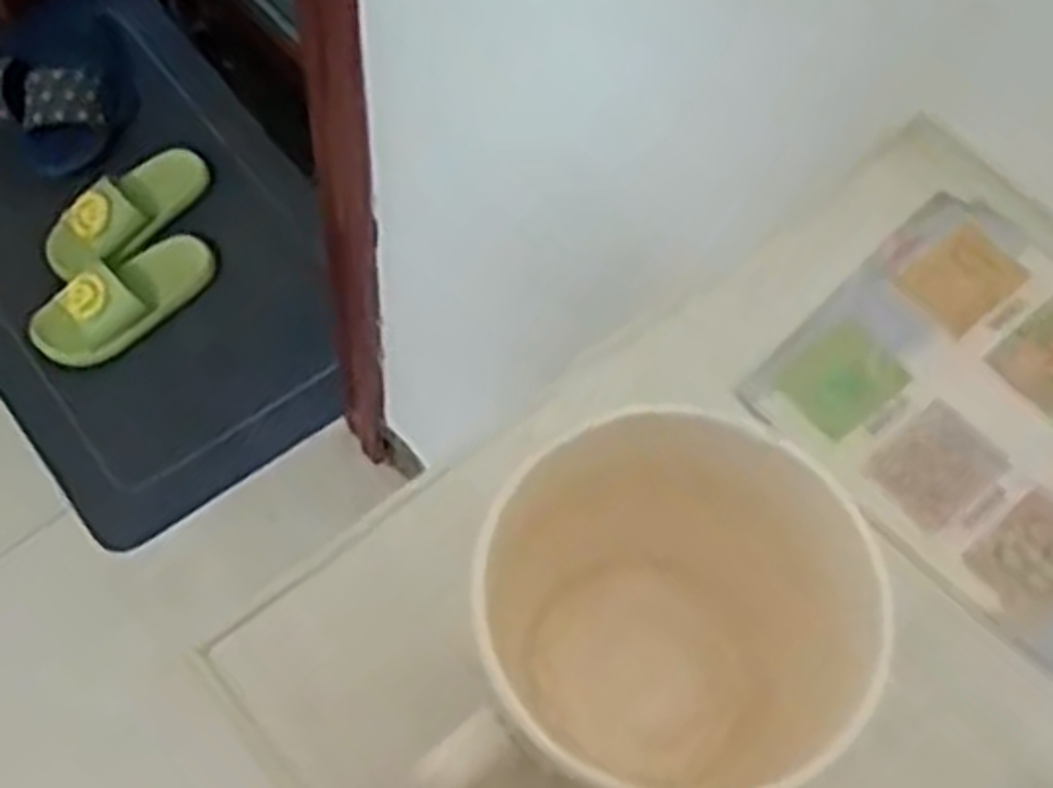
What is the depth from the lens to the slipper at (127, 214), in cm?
164.7
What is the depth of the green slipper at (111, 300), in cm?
159.3
